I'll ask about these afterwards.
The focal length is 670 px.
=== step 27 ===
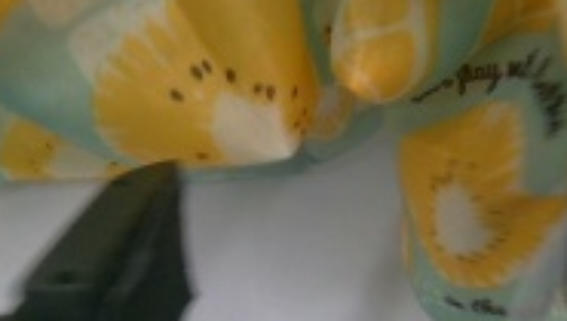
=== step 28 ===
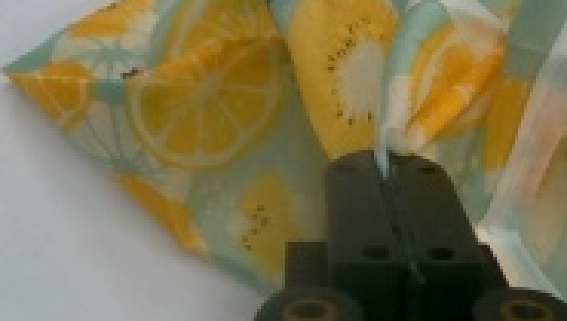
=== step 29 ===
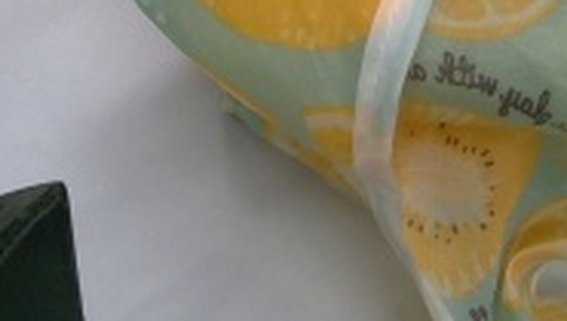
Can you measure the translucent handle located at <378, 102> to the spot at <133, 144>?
0.080 m or so.
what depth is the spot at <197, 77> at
0.179 m from the camera.
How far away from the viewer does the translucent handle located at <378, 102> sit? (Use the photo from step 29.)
Roughly 0.109 m.
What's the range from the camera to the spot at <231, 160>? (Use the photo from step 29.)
I'd estimate 0.173 m.
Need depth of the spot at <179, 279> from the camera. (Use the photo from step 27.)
Roughly 0.095 m from the viewpoint.
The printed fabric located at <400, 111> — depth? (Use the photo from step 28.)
Roughly 0.136 m from the viewpoint.
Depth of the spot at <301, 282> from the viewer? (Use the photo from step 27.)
It's roughly 0.233 m from the lens.
